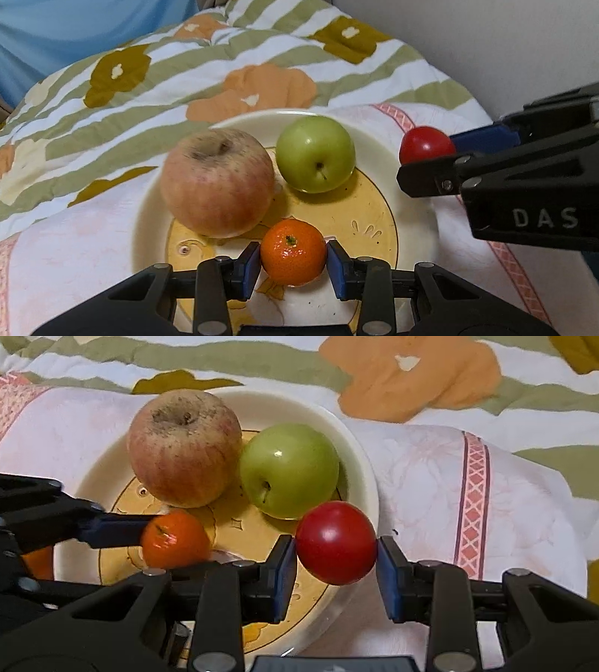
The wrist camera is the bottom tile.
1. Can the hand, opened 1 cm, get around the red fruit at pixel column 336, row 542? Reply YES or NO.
NO
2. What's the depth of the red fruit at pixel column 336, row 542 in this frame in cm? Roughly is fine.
about 13 cm
